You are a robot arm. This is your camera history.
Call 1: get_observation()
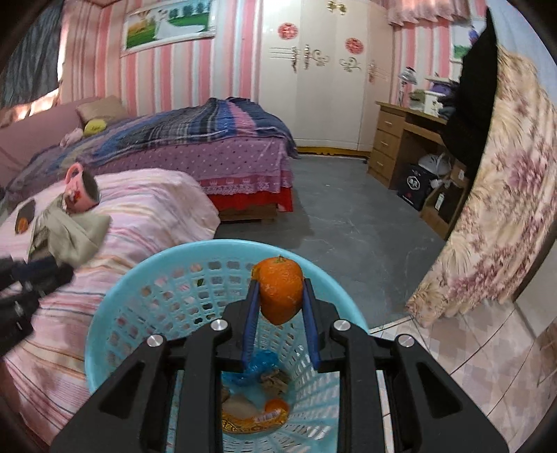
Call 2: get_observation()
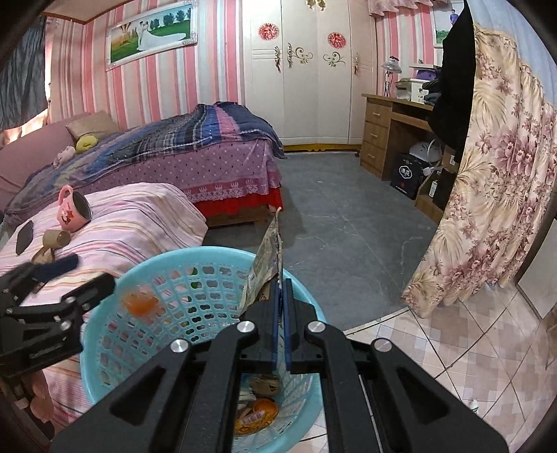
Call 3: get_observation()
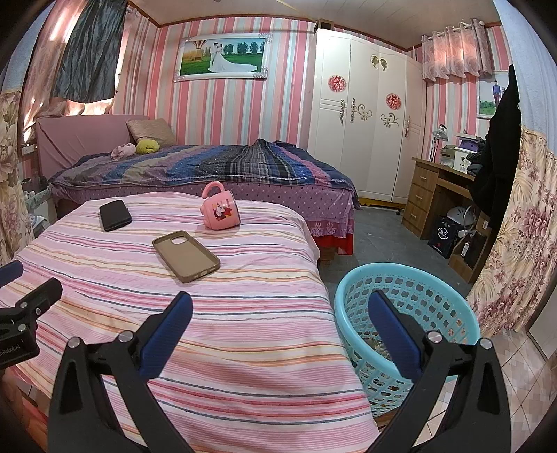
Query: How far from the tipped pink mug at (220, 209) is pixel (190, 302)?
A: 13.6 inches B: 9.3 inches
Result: A
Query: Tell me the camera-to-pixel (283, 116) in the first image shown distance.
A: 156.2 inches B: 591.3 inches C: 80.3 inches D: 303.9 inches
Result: C
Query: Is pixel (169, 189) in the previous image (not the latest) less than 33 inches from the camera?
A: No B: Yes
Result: B
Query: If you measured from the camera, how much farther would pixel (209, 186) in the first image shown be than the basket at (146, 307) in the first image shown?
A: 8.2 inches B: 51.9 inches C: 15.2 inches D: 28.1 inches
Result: D
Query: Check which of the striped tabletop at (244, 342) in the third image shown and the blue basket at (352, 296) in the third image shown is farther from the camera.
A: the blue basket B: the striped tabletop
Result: A
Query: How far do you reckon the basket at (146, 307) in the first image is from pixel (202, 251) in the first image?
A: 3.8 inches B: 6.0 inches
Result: A
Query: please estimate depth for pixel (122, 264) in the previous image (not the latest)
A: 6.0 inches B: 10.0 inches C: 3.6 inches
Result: B
